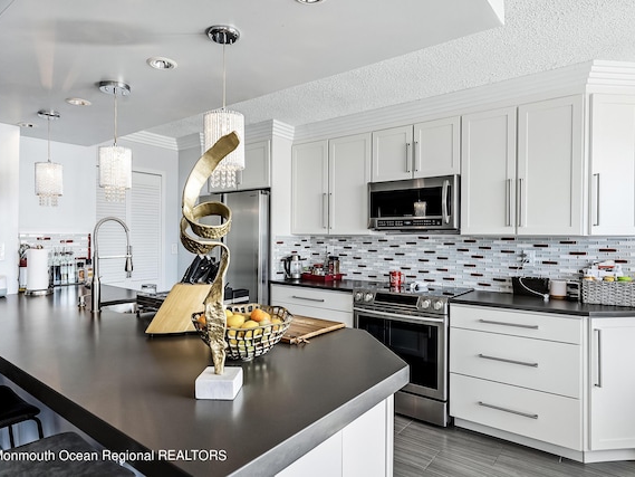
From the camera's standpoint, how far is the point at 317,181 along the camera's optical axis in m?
4.08

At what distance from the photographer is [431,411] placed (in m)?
3.06

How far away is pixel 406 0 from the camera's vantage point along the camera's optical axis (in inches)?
56.7

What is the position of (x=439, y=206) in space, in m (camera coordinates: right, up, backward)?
(0.96, 0.26, -3.33)

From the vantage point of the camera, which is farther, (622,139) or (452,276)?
(452,276)

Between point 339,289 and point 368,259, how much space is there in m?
0.70

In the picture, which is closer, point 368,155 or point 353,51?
point 353,51

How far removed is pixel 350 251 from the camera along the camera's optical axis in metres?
4.25

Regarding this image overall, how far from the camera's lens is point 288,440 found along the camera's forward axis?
2.74 ft

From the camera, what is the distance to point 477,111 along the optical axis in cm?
318

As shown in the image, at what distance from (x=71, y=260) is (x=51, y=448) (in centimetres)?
255

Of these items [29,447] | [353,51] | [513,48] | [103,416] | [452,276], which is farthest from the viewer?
[452,276]

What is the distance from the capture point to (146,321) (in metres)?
1.98

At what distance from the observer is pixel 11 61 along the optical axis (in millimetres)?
1876

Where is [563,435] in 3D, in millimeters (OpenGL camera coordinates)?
(1507, -1207, -2600)

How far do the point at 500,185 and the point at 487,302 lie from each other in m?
0.86

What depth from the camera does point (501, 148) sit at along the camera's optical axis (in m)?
3.08

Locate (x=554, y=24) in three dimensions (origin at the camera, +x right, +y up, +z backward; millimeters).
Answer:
(1255, 1138, -2246)

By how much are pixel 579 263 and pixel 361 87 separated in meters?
2.07

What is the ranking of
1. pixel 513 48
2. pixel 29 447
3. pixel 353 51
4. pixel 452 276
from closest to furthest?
pixel 29 447, pixel 353 51, pixel 513 48, pixel 452 276

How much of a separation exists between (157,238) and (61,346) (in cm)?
340

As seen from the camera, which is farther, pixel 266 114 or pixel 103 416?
pixel 266 114

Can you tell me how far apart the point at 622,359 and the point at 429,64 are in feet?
7.15
